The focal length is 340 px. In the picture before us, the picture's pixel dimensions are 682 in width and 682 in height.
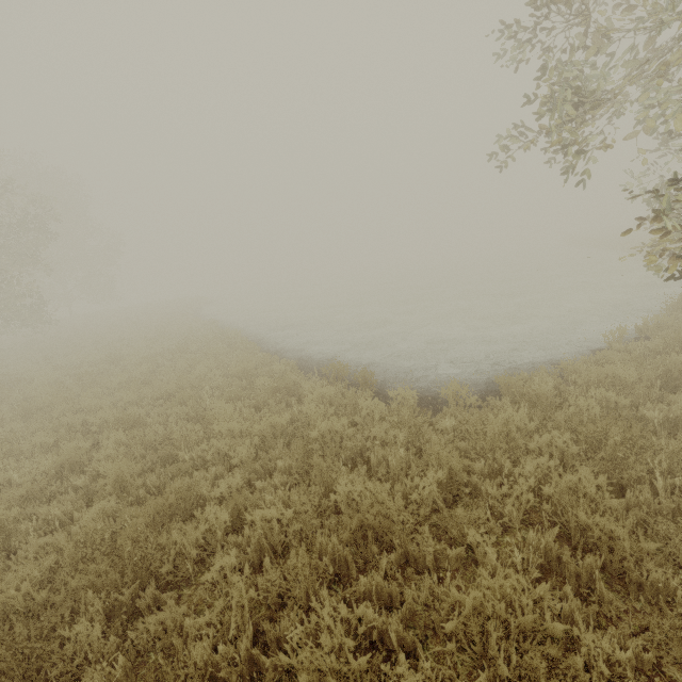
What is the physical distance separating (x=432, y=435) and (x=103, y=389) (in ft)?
32.2

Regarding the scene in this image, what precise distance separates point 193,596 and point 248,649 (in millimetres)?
1095

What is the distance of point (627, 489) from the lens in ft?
12.5

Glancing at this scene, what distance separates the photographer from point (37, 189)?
29453mm

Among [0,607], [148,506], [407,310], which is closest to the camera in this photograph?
[0,607]

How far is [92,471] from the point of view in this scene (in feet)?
18.1

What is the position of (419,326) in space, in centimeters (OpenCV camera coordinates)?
(321, -59, 1396)

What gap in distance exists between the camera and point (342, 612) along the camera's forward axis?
267cm

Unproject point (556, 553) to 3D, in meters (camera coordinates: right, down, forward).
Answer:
(1.98, 1.96, 3.14)

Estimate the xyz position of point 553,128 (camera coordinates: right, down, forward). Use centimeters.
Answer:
(320, -320, 514)

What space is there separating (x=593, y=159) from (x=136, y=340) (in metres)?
18.9

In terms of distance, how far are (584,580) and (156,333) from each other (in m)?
19.8

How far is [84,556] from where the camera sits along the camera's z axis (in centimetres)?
374

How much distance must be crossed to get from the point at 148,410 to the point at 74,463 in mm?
2181

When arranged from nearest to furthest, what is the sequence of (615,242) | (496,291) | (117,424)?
(117,424)
(496,291)
(615,242)

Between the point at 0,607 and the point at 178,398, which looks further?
the point at 178,398

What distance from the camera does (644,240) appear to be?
26.5m

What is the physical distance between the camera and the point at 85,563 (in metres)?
3.67

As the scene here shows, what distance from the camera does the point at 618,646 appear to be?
2.30 m

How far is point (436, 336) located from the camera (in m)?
12.1

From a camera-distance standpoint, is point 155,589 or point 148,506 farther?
point 148,506

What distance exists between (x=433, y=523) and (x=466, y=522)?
51 cm

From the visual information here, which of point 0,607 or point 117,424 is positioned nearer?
point 0,607
